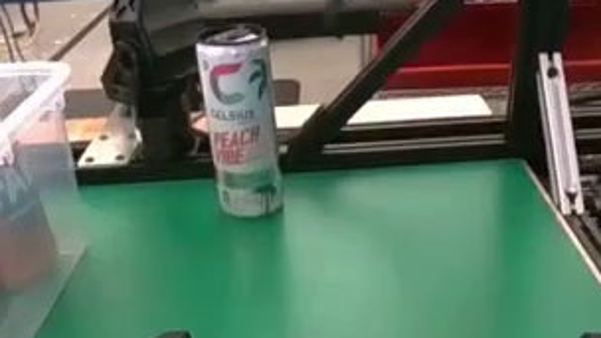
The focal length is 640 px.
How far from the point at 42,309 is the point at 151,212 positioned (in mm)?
153

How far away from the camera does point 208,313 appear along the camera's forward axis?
0.466 meters

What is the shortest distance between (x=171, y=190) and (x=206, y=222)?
0.077 metres

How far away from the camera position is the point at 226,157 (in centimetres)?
55.5

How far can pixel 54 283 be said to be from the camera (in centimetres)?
49.9

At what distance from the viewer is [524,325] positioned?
1.418ft

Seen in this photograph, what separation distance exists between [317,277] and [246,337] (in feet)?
0.268

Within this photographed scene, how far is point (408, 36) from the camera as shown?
59.0 cm

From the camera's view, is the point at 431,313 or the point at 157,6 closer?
the point at 431,313

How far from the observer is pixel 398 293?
0.471 meters

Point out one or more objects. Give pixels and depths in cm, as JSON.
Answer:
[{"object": "lone can", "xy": [240, 121], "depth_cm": 54.0}]

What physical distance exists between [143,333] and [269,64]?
9.41 inches

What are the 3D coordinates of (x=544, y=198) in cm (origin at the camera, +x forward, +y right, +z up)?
(58.3, 22.6, -2.7)

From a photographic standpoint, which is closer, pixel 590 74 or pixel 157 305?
pixel 157 305

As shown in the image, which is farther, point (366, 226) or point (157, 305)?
point (366, 226)

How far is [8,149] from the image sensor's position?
0.404 metres

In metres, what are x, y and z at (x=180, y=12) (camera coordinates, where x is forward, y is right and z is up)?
(0.598, -0.106, 0.138)

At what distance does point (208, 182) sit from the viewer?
25.45 inches
